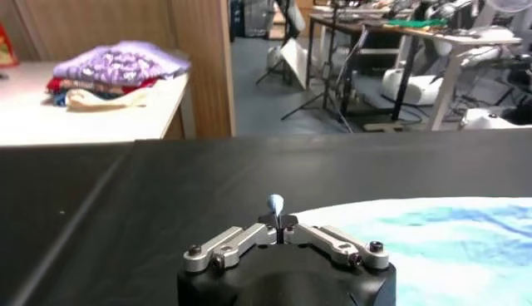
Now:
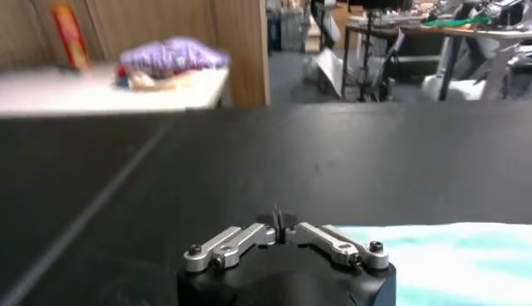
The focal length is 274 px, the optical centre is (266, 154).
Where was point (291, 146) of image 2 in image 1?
[258, 204]
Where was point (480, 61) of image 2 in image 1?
[434, 57]
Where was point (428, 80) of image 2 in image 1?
[388, 75]
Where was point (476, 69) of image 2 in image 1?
[431, 65]
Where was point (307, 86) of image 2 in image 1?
[271, 76]
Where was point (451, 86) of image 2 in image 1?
[410, 82]
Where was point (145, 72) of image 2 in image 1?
[85, 89]
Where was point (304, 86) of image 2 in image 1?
[269, 76]
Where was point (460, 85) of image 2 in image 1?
[417, 80]
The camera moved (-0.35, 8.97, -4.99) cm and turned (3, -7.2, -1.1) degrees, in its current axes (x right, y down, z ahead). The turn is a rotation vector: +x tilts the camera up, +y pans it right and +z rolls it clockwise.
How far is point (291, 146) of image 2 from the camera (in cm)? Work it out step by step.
In image 1: (258, 204)
Lens distortion: small
Corrected for the turn = (258, 204) rotated by (-3, 7.2, 1.1) degrees = (292, 219)
Shift in y = 219 − 146 = 73 px
Pixels from centre = 219 − 154 = 65 px
Depth = (focal length × move down − pixels from centre × move ahead) / shift = (274 × 8.97 − 65 × (-4.99)) / 73 = (2457.78 − (-324.35)) / 73 = 2782.13 / 73 = 38.1 cm
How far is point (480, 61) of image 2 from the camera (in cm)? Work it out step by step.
In image 1: (434, 57)
Lens distortion: small
Corrected for the turn = (434, 57) rotated by (-3, 7.2, 1.1) degrees = (484, 69)
Shift in y = 69 − 61 = 8 px, too small to triangulate
Depth by eye ≈ 240.1 cm
